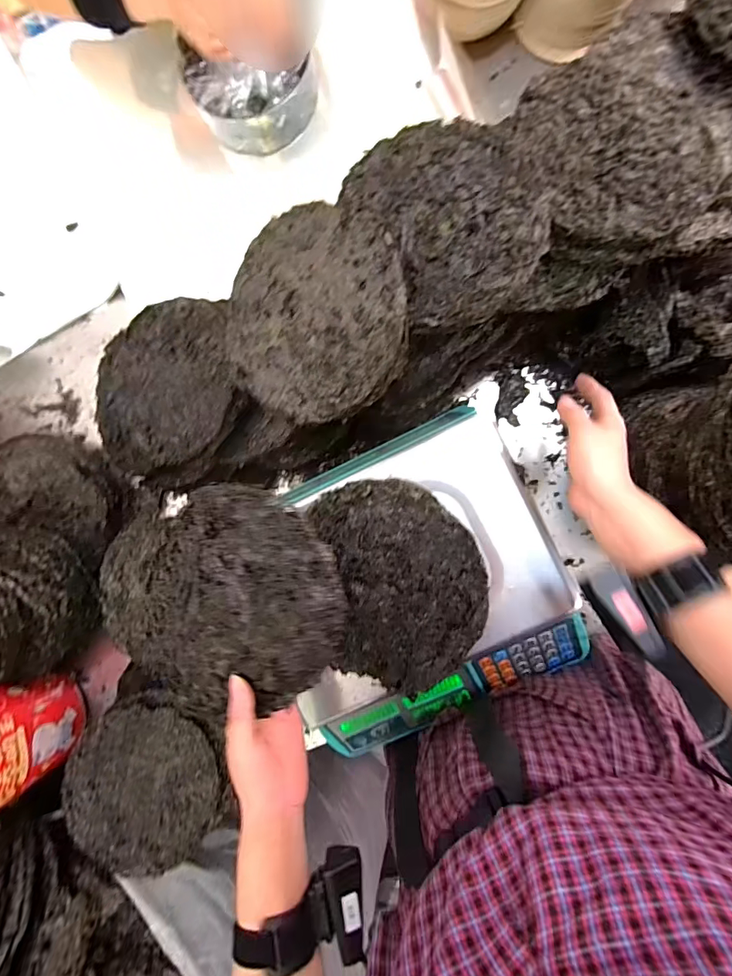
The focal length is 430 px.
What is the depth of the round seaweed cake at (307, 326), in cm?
43.0
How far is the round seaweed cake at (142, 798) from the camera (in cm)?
54.9
